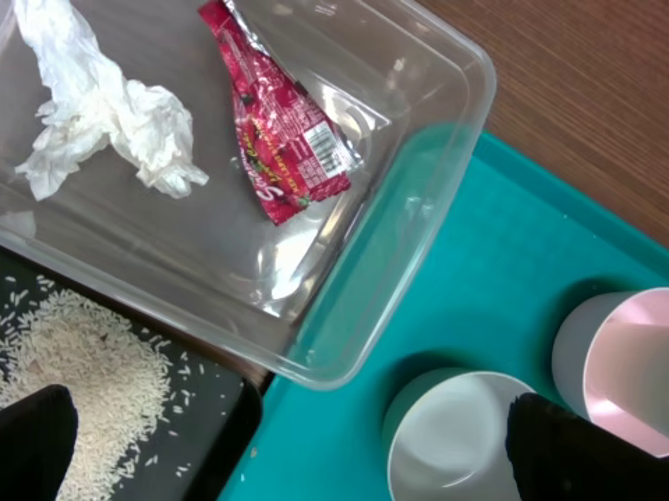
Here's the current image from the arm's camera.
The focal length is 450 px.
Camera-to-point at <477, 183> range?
34.2 centimeters, roughly.
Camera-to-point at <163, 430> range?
29.7 centimeters, roughly.
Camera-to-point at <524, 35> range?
35.1 centimeters, roughly.
